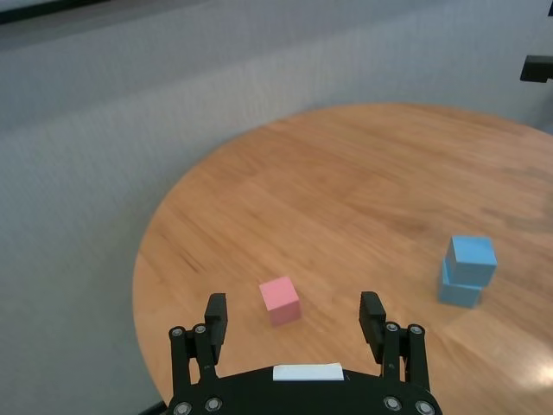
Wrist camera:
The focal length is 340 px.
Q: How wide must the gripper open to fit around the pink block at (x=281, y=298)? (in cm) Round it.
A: 3 cm
